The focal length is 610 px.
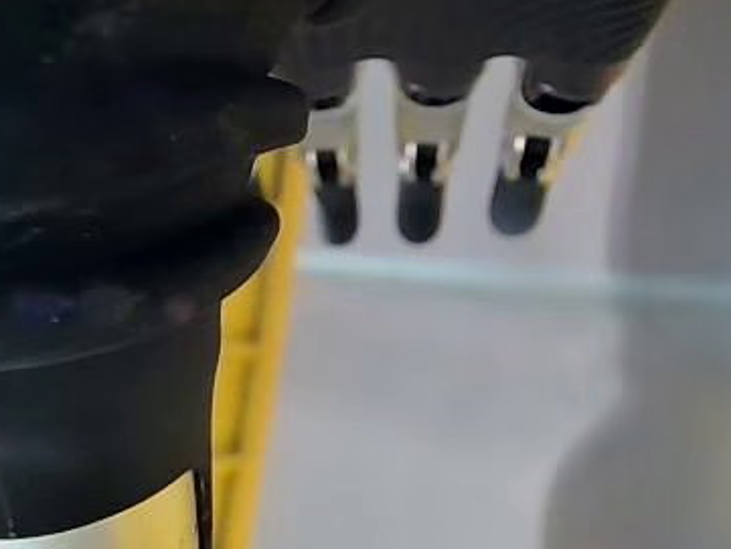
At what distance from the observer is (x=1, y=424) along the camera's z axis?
6.8 cm

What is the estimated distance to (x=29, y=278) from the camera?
0.195ft

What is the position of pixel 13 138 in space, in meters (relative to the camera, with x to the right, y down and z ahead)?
(-0.030, -0.011, 0.052)

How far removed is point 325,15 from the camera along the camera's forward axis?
0.236 ft

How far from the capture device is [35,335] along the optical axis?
0.194ft

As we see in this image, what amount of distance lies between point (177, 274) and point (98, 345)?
1.1cm

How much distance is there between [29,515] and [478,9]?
0.287ft

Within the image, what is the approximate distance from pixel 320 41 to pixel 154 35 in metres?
0.04

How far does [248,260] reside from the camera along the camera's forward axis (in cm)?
7.1

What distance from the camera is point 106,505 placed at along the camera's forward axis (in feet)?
0.25

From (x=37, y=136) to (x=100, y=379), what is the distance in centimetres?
2.9

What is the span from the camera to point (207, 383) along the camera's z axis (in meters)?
0.08

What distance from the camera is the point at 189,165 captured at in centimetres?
6.1

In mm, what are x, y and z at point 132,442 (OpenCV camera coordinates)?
(-29, 21, 73)

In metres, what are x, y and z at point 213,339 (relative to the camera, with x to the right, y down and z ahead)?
(-0.019, 0.008, 0.077)

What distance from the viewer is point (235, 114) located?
6.3cm
